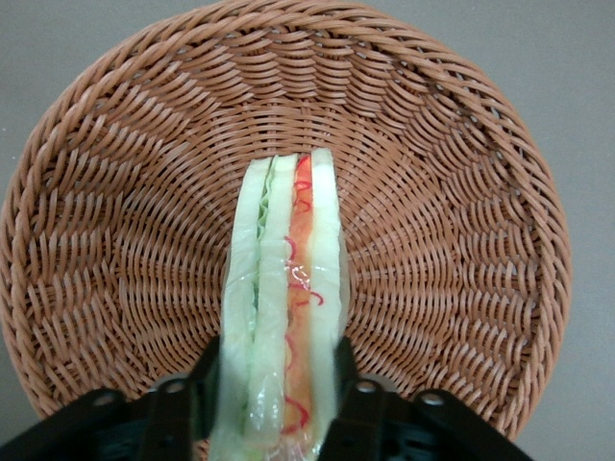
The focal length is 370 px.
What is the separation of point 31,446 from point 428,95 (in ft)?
0.653

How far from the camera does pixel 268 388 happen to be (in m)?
0.133

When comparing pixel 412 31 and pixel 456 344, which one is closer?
pixel 412 31

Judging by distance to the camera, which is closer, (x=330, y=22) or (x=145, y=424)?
(x=145, y=424)

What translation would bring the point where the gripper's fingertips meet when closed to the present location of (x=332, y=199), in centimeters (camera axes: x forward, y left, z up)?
(1.0, -2.2, 6.9)

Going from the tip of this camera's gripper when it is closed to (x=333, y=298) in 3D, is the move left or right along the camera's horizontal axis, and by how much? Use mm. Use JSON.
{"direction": "right", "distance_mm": 22}

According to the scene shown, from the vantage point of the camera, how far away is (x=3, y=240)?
18.6 cm

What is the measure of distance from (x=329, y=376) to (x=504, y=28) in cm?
22.6

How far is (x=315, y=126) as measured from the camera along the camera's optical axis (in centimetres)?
21.7

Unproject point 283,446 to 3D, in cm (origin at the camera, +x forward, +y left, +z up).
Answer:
(13.0, 0.9, -7.4)

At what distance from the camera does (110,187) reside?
21.6 centimetres

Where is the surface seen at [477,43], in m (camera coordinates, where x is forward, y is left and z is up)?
(0.225, -0.102, 0.117)

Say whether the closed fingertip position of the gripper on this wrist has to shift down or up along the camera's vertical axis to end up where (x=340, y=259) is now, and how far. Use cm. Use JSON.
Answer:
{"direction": "up", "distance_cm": 4.2}

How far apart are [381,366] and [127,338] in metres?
0.164

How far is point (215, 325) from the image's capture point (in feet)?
0.770

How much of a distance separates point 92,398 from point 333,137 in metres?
0.171

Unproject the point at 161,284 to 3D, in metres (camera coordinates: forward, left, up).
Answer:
(0.231, 0.092, -0.031)

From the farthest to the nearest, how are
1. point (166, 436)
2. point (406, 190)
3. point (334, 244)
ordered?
point (406, 190) > point (334, 244) > point (166, 436)

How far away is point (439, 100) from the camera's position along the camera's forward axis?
18.5 cm

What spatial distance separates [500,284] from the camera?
209 millimetres

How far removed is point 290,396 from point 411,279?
0.122 m

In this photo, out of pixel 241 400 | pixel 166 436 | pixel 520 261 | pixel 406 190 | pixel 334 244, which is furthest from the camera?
pixel 406 190

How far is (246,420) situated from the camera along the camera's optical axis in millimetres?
131

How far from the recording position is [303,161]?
0.187 metres

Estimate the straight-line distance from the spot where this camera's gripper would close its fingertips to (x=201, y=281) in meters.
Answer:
0.092

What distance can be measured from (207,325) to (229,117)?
0.128m

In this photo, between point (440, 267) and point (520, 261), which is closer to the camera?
point (520, 261)
